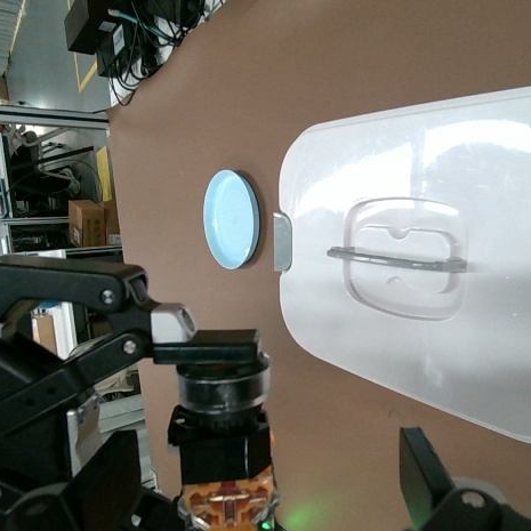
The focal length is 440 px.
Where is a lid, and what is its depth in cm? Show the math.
Position in the image: (444, 223)
Edge pixels: (467, 97), (467, 418)
Size in pixels = 418 - 97 = 321 px
Actual size ~ 23.7 cm
Distance from the camera = focal length * actual size / size in pixels = 440 * 23.7 / 321 = 32.5 cm
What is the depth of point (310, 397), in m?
0.730
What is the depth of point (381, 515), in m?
0.634
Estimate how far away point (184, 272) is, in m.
1.039
